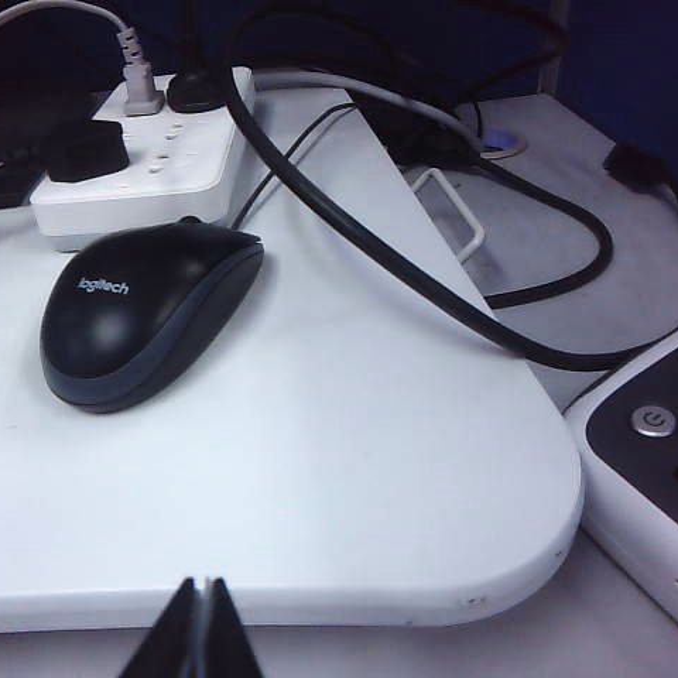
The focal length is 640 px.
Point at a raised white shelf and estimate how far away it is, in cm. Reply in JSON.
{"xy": [339, 466], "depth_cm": 19.0}
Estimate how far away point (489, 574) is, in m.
0.159
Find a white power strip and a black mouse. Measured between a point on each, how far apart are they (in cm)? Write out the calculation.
White power strip: at (140, 170), depth ≈ 30.4 cm
Black mouse: at (149, 317), depth ≈ 21.1 cm
Offset across the image ≈ 7.5 cm
Depth offset = 30.4 - 21.1 = 9.3 cm
Straight-line distance = sqrt(offset across the image^2 + depth offset^2) = sqrt(7.5^2 + 9.3^2) = 11.9 cm
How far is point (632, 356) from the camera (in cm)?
23.0
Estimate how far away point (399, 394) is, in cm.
21.1
